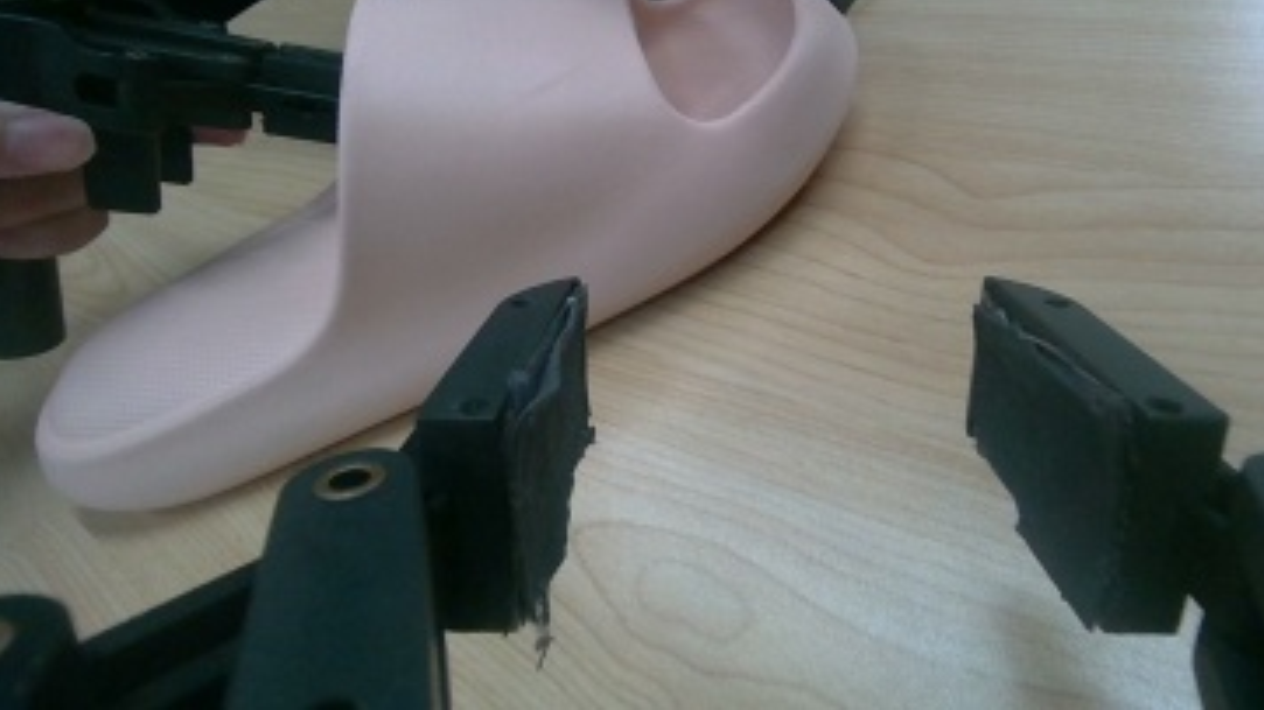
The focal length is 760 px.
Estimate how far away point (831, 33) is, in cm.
20.7
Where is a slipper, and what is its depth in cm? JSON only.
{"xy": [467, 187], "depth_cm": 17.8}
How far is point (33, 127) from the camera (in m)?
0.20
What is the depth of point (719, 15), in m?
0.23
